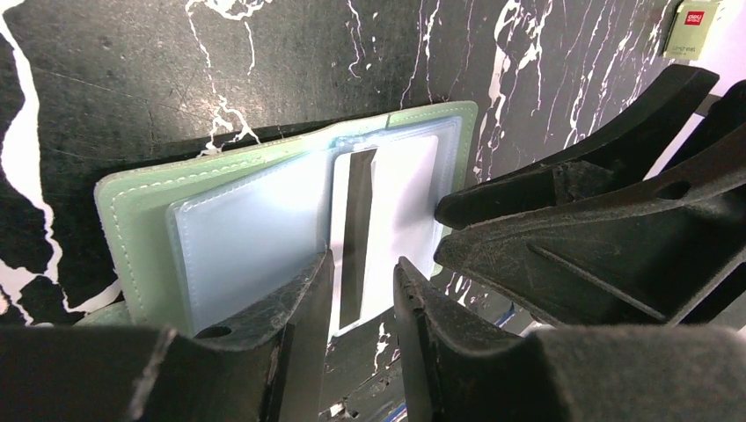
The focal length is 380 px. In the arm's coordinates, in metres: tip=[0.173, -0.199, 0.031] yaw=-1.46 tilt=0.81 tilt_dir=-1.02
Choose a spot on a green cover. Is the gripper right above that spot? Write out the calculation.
Green cover: at (135, 193)
Where the gripper would land: (340, 246)
Offset right in the picture ≈ -0.064 m
Offset up in the picture ≈ 0.047 m
Picture right, in the arm's axes = (cos(yaw), sin(yaw)) = (cos(-1.46), sin(-1.46)) = (0.111, -0.994)
Picture up, in the arm's axes = (-sin(yaw), cos(yaw)) = (0.994, 0.111)
Move = offset right × picture right + offset up × picture up = -0.064 × (0.111, -0.994) + 0.047 × (0.994, 0.111) = (0.040, 0.069) m
Target = tip + move = (0.173, -0.199) + (0.040, 0.069) = (0.213, -0.130) m
Distance to move = √(0.040² + 0.069²) = 0.080 m
Lined up (within 0.02 m)? 0.080 ≥ 0.02, so no
